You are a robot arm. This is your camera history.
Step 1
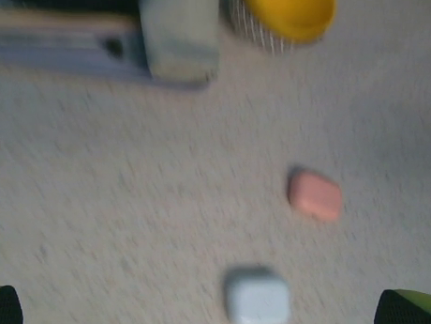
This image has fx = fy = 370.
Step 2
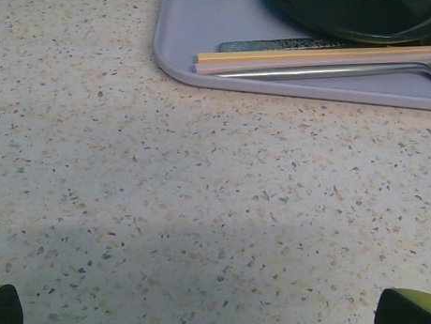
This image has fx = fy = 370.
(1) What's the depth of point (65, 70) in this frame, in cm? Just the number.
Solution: 23.9
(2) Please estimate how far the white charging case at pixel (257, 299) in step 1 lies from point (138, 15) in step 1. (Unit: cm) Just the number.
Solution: 29.1
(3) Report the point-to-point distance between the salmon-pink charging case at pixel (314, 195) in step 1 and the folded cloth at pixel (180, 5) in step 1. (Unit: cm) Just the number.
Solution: 22.7
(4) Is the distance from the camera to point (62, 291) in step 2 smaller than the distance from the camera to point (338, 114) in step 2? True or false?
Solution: True.
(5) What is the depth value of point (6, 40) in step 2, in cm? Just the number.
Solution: 25.3
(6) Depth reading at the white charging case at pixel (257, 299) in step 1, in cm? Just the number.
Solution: 31.7
